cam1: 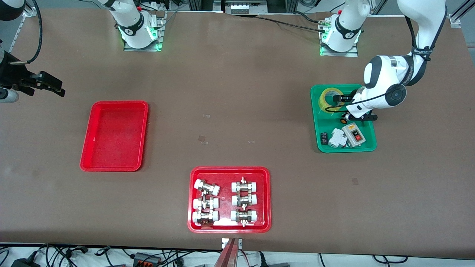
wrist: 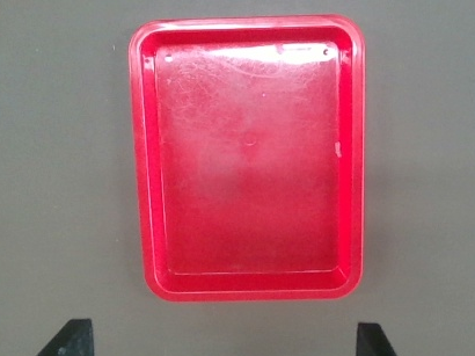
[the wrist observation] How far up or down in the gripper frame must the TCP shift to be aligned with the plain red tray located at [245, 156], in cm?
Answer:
up: 3.0 centimeters
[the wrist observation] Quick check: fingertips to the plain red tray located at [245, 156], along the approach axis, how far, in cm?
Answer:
roughly 39.4 centimeters
